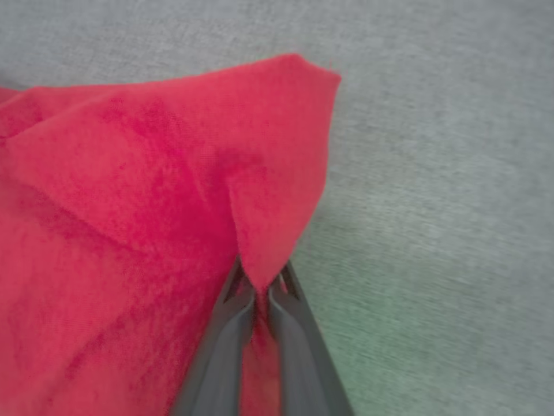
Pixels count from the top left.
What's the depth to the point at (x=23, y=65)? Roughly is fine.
Approximately 14 cm
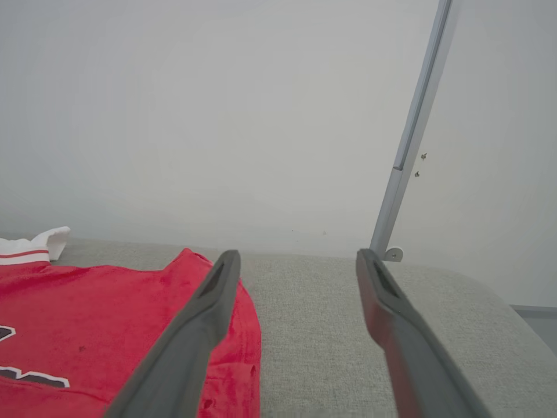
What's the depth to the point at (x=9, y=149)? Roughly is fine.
Approximately 49 cm
